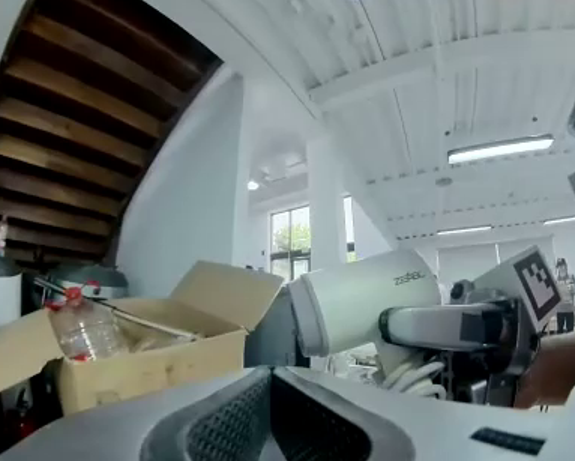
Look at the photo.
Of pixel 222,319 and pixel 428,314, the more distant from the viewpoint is pixel 222,319.
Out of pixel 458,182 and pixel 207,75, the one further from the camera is pixel 458,182.
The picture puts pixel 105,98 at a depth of 1.19 m.
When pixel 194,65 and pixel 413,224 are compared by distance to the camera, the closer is pixel 194,65.
